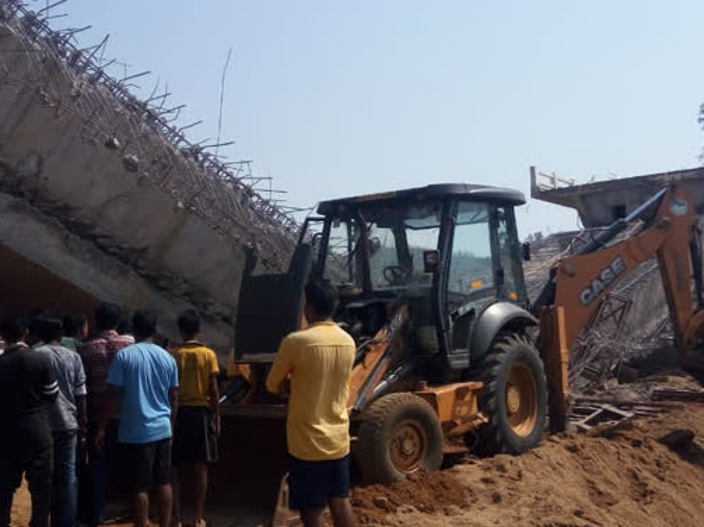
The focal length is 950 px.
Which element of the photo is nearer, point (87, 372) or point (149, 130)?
point (87, 372)

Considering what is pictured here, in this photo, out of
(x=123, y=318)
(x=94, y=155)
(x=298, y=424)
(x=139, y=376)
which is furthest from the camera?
(x=94, y=155)

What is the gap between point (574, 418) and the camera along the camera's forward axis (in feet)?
34.7

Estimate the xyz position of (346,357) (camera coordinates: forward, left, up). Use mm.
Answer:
(4730, 29, -465)

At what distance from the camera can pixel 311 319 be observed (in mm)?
4842

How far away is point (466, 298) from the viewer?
7838mm

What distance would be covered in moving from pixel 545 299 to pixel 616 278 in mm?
869

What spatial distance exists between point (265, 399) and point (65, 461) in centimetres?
172

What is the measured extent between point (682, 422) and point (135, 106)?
648 centimetres

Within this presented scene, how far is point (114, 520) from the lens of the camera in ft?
22.5

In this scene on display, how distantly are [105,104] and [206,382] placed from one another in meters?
3.92

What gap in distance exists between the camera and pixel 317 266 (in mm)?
8182

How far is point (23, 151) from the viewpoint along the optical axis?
28.3 feet

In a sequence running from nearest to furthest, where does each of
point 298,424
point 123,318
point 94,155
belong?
point 298,424 < point 123,318 < point 94,155

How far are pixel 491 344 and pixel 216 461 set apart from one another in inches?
98.6

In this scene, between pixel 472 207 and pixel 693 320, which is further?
pixel 693 320

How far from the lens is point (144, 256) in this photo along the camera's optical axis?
388 inches

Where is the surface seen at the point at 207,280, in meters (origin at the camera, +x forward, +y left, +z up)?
(10.40, 1.58, -0.18)

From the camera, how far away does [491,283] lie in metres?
8.16

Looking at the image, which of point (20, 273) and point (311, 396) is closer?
point (311, 396)

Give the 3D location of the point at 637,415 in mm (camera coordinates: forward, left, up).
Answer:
(10996, -3250, -1739)

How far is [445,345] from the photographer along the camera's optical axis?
742 centimetres

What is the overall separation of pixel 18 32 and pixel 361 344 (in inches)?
165
